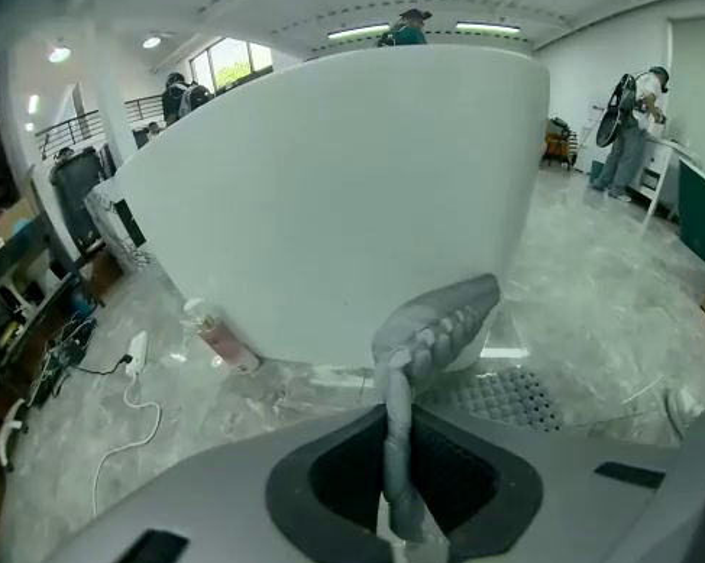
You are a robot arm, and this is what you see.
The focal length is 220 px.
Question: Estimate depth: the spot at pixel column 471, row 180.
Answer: 229 millimetres

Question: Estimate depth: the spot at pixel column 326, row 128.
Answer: 237 millimetres

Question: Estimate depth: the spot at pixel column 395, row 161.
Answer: 243 millimetres

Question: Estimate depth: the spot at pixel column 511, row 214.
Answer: 235 millimetres

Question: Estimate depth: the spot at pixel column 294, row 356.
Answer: 593 millimetres

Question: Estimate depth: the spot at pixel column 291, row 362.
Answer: 608 millimetres

